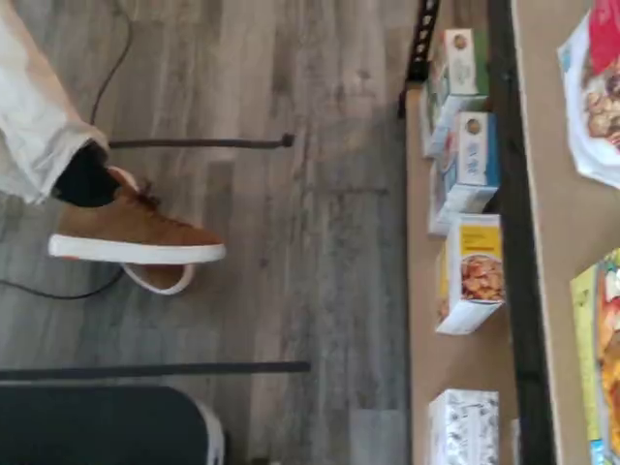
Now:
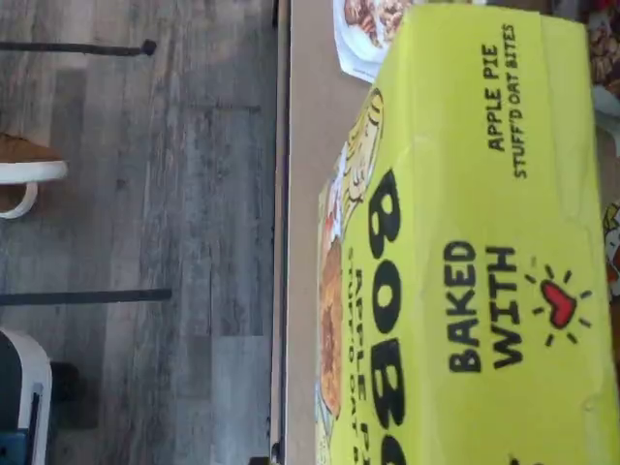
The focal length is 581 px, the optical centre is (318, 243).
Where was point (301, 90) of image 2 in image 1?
[543, 190]
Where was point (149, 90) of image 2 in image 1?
[288, 178]
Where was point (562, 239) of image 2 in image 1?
out of view
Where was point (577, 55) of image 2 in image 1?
out of view
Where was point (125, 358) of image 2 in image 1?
[269, 428]
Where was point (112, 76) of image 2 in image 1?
[256, 166]
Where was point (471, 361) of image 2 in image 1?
out of view
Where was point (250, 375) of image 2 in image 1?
[387, 450]
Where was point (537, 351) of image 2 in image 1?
out of view
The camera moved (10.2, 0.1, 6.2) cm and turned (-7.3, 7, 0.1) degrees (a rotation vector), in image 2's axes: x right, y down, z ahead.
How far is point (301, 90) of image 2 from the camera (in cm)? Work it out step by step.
Same point in image 1: (543, 190)
Lens distortion: small
Corrected for the turn = (543, 190) rotated by (7.3, -7, -0.1) degrees = (468, 117)
Disparity in x = 468 - 301 = 167 px
Pixels from centre = 468 - 318 = 150 px
Depth = (focal length * move right - pixels from centre * move ahead) / disparity = (581 * 10.2 - 150 * 6.2) / 167 = (5926.2 - 930) / 167 = 4996.2 / 167 = 29.9 cm
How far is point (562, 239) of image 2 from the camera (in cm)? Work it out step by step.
Same point in image 1: out of view, so can't triangulate
Depth: about 13.2 cm
